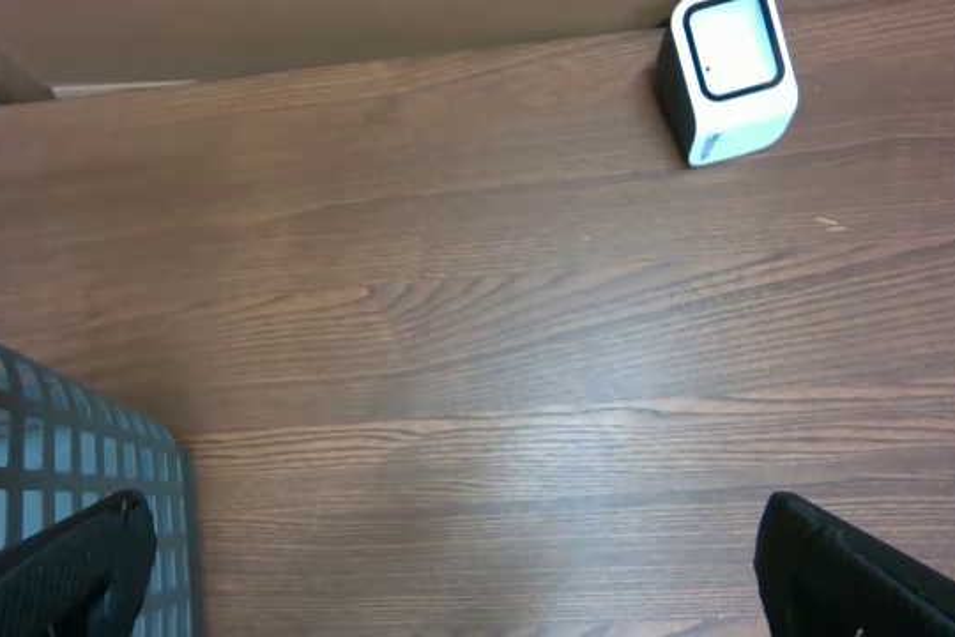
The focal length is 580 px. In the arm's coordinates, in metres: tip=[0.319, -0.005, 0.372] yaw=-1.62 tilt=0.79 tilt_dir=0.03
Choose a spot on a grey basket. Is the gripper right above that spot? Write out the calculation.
Grey basket: pixel (6, 445)
Going straight down, the gripper lands at: (481, 517)
Gap right in the image ≈ -0.221 m
Gap up in the image ≈ 0.029 m
Image right, in the arm's axes = (cos(yaw), sin(yaw)) = (cos(-1.62), sin(-1.62)) = (-0.049, -0.999)
Image up, in the arm's axes = (-sin(yaw), cos(yaw)) = (0.999, -0.049)
Move = gap right * image right + gap up * image up = -0.221 * (-0.049, -0.999) + 0.029 * (0.999, -0.049) = (0.040, 0.219) m
Target = tip + move = (0.319, -0.005) + (0.040, 0.219) = (0.359, 0.214) m
Distance to move = sqrt(0.040^2 + 0.219^2) = 0.223 m
Lined up (within 0.02 m)? 0.223 >= 0.02, so no
